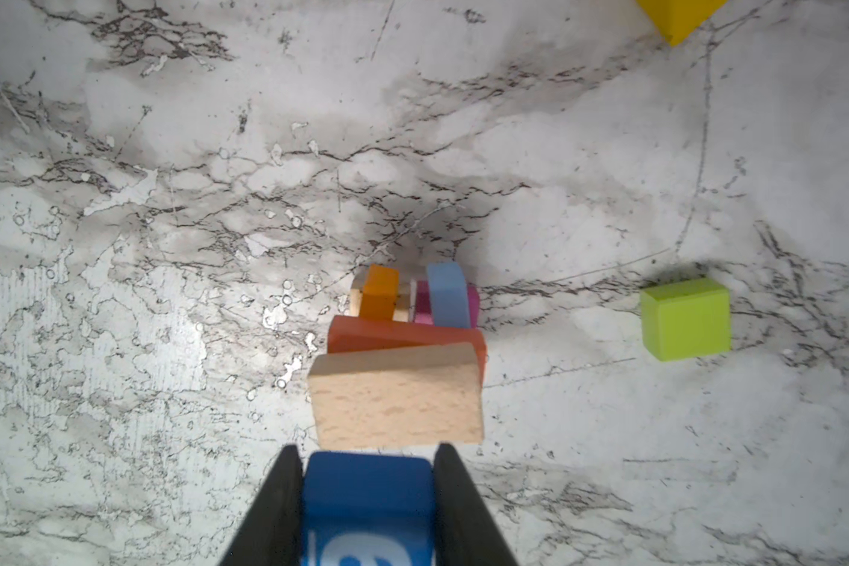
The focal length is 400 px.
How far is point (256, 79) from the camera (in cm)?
19.2
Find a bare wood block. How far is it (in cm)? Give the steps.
Position in the image: (401, 396)
Edge pixels: (312, 405), (480, 391)
Size in pixels = √((480 - 312)² + (405 - 391)²) = 169 px
Physical size ≈ 5.8 cm
Depth = focal length × physical size / size in pixels = 400 × 5.8 / 169 = 13.7 cm
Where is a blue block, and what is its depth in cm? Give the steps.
Position in the image: (369, 497)
Edge pixels: (303, 532), (433, 533)
Size in pixels = √((433 - 303)² + (533 - 532)²) = 130 px
Physical size ≈ 2.5 cm
Depth = focal length × physical size / size in pixels = 400 × 2.5 / 130 = 7.7 cm
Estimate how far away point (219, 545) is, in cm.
25.7
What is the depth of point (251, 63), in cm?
19.0
